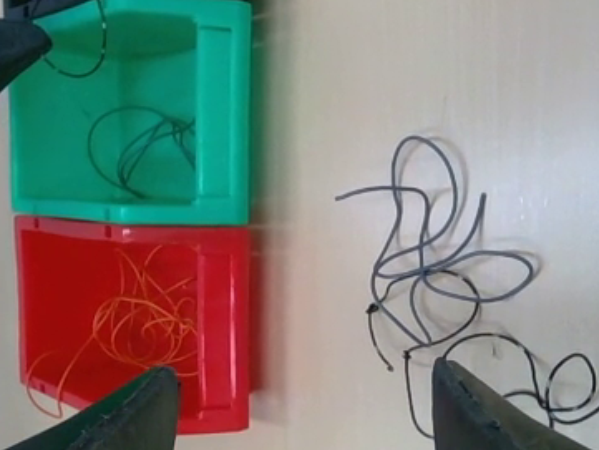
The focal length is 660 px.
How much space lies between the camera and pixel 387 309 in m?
0.335

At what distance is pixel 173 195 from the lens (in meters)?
0.454

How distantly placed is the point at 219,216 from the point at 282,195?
42 millimetres

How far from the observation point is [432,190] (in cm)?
31.6

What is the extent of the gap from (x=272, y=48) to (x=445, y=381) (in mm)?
294

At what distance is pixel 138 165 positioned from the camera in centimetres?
48.0

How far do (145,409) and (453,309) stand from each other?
0.215 meters

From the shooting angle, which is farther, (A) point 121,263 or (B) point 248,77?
(A) point 121,263

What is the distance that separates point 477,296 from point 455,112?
86 millimetres

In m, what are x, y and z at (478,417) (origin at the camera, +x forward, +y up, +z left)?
(0.102, -0.031, -0.029)

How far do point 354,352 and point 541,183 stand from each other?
0.135m

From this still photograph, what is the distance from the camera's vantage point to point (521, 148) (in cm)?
28.4

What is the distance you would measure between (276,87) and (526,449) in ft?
1.059

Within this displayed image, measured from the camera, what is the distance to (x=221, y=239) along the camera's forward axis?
0.367 m

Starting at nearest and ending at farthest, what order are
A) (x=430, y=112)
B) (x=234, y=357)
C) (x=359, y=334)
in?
(x=430, y=112)
(x=359, y=334)
(x=234, y=357)

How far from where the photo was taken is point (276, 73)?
0.388 meters

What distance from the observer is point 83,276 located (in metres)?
0.470

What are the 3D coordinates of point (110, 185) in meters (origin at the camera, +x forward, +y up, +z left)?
(0.494, 0.028, 0.139)

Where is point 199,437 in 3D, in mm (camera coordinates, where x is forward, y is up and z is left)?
(449, -148, 70)

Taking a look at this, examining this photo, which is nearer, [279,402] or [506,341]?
[506,341]

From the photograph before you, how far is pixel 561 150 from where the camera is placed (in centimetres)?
27.2

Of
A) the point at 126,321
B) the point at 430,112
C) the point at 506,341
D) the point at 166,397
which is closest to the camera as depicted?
the point at 166,397

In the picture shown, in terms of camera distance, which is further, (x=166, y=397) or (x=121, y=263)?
(x=121, y=263)
